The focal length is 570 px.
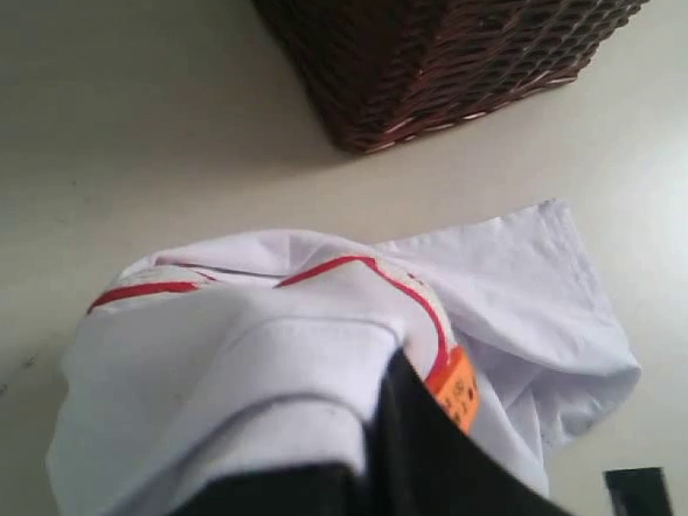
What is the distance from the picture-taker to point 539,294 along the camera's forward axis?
0.470 m

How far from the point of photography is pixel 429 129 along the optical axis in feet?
1.620

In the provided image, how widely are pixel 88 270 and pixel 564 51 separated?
0.415 meters

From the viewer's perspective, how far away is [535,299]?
46.6cm

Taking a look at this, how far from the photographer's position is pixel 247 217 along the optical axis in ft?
1.447

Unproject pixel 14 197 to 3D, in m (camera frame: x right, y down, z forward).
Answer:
(-0.232, -0.043, 0.411)

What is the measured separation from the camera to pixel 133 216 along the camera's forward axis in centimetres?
42.3

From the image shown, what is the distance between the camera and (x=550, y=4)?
1.217 ft

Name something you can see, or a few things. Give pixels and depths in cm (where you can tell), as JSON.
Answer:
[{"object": "white T-shirt", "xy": [275, 360]}, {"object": "bench", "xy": [124, 148], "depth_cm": 44.0}]

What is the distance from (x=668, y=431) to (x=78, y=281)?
0.449 metres

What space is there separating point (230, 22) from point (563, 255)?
1.153 ft

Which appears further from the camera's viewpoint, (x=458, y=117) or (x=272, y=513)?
(x=458, y=117)

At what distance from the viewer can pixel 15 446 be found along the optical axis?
1.185 feet

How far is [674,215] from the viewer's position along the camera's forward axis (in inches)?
20.82

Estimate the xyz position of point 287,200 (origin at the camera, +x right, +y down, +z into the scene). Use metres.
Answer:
(-0.044, -0.046, 0.453)

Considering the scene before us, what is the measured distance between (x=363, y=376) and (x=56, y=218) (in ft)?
1.242

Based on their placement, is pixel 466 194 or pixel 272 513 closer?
pixel 272 513
